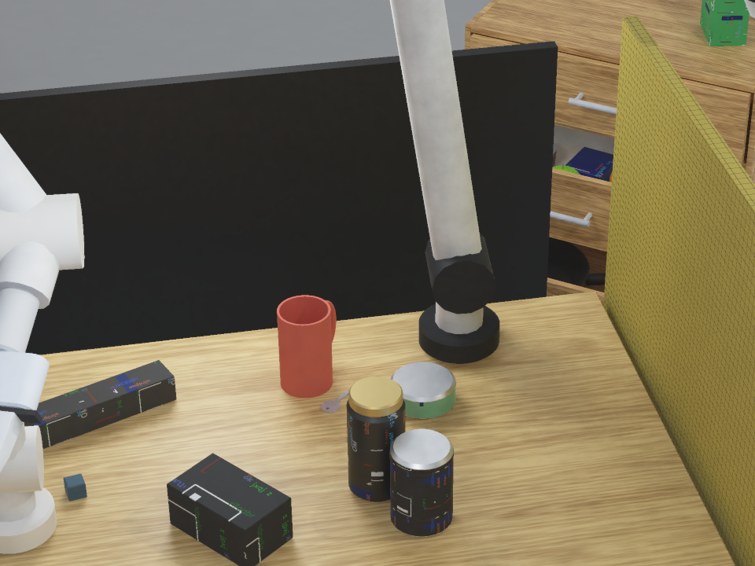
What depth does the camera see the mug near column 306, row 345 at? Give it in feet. ~7.8 ft.
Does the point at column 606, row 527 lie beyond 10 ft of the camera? No.
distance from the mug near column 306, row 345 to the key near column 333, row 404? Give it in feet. ~0.3 ft.
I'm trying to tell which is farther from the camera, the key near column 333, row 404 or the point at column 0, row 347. The key near column 333, row 404.
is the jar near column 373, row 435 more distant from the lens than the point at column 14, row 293 Yes.
